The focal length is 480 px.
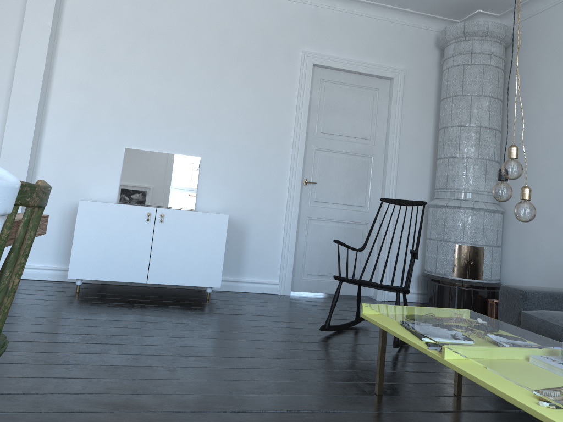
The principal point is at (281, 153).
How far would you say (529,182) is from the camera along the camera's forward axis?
459cm

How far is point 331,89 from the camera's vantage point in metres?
5.13

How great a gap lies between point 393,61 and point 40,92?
11.5 feet

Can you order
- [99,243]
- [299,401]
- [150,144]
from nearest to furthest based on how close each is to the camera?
[299,401], [99,243], [150,144]

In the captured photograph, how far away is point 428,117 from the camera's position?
17.5 feet

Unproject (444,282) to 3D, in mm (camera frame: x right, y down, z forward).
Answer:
(1547, 1228, 4593)

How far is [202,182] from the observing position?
4.65 m

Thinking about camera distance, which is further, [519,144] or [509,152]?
[519,144]

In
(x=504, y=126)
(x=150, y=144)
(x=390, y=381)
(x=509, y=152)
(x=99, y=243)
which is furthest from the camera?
(x=504, y=126)

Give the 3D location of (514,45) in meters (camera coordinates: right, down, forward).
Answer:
(2.42, -1.12, 5.04)

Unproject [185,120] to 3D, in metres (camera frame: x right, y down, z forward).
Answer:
(-0.92, -0.32, 4.66)

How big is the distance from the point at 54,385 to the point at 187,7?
3655mm

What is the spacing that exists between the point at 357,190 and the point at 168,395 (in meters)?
3.39

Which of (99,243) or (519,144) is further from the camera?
(519,144)

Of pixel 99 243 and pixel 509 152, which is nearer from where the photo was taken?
pixel 509 152

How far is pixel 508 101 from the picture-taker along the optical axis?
501 cm

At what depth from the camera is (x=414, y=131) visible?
5.28 metres

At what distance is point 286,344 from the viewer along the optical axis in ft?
9.79

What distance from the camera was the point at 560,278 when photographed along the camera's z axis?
13.5 feet

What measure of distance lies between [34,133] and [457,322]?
21.9 ft

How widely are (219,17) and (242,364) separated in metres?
3.40

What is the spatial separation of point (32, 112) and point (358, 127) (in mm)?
3124

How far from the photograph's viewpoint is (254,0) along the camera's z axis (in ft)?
16.2
